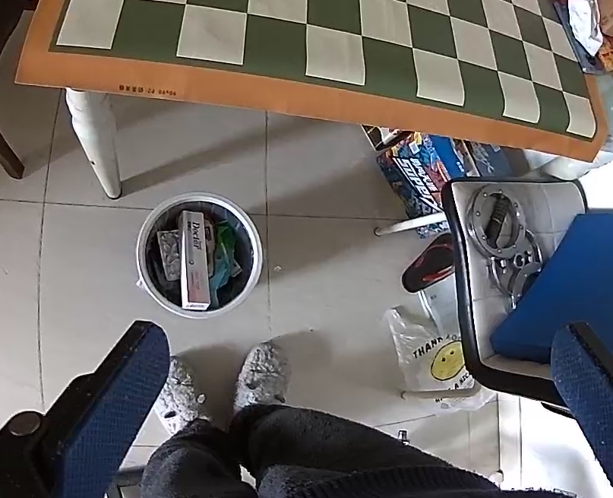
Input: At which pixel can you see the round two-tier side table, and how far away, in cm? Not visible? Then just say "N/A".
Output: N/A
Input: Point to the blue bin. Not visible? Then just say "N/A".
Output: N/A
